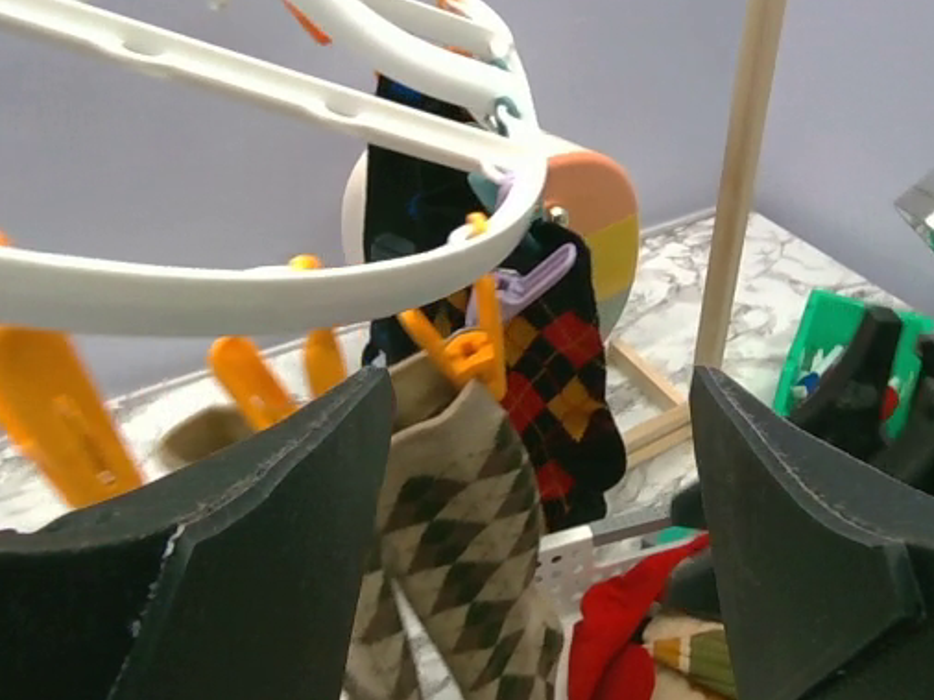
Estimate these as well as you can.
Q1. Is the gripper to the left of the orange clip at (37, 392) in the image? True or false?
A1. false

